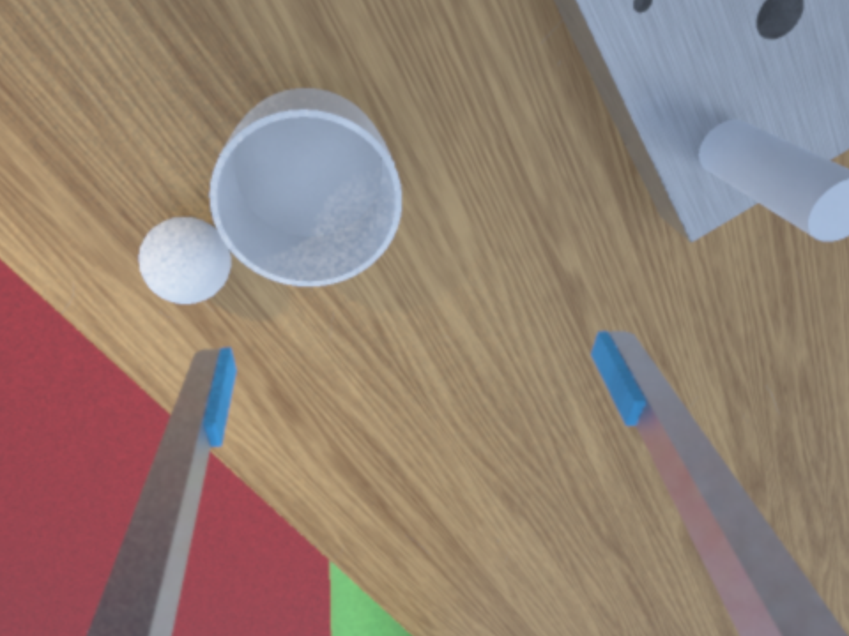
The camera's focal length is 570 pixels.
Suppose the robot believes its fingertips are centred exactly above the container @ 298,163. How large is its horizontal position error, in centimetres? 3.1
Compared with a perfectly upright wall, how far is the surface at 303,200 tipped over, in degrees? 90
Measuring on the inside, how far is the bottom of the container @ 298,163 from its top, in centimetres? 3.5
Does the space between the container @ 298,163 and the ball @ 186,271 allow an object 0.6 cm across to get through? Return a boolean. True
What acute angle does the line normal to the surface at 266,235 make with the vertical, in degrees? 85
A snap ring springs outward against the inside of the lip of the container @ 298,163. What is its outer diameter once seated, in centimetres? 6.4
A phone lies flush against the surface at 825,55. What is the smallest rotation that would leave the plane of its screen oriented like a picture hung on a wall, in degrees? 90
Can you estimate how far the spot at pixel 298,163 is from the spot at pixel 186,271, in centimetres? 6.2
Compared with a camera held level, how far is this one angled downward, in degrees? 54
